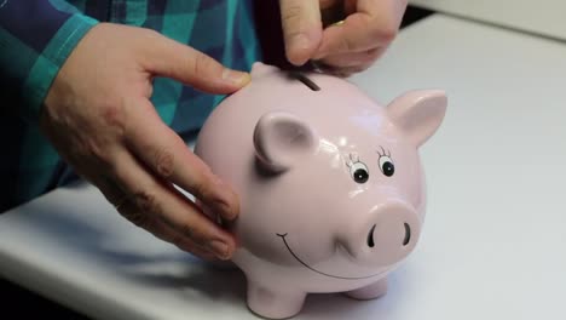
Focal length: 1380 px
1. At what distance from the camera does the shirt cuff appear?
It's roughly 866 millimeters from the lens.
